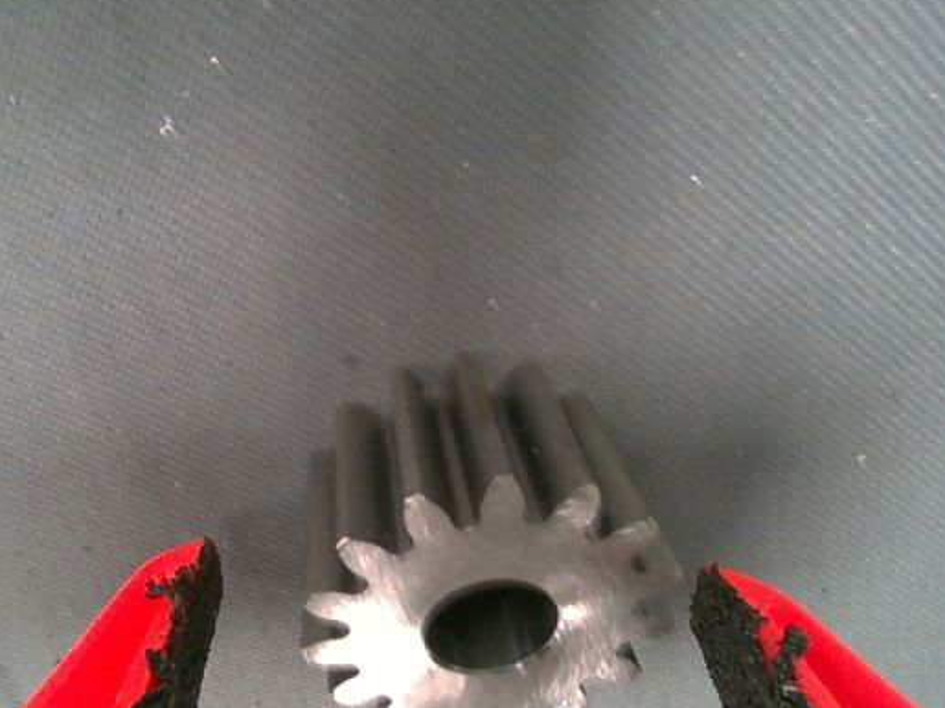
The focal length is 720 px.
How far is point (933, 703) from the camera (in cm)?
13.7
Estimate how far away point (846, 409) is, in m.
0.096
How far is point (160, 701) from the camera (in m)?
0.075
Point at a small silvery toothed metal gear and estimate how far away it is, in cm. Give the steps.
Position in the image: (493, 563)
Edge pixels: (303, 638), (624, 469)
Apparent size = sqrt((624 - 303)**2 + (638 - 469)**2) = 363 px
True size ~ 3.9 cm
Depth = focal length * true size / apparent size = 720 * 3.9 / 363 = 7.7 cm
